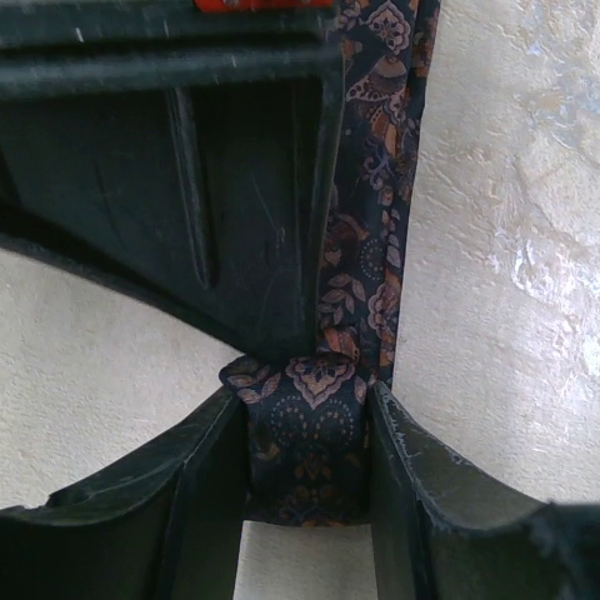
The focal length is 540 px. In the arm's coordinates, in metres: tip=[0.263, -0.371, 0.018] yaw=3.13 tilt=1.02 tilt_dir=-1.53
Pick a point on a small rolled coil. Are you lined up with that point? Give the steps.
Small rolled coil: at (310, 438)
Where the gripper would land if lowered vertically: (309, 391)
Error right in the image ≈ 0.003 m
Error up in the image ≈ -0.012 m
Image right, in the arm's axes = (cos(yaw), sin(yaw)) = (cos(3.13), sin(3.13)) = (-1.000, 0.012)
Image up, in the arm's axes = (-sin(yaw), cos(yaw)) = (-0.012, -1.000)
Move = error right * image right + error up * image up = 0.003 * (-1.000, 0.012) + (-0.012) * (-0.012, -1.000) = (-0.003, 0.012) m
New position = tip + move = (0.263, -0.371) + (-0.003, 0.012) = (0.260, -0.359) m
Length of the move = sqrt((-0.003)^2 + 0.012^2) = 0.012 m
Lined up (within 0.02 m)? 0.012 < 0.02, so yes
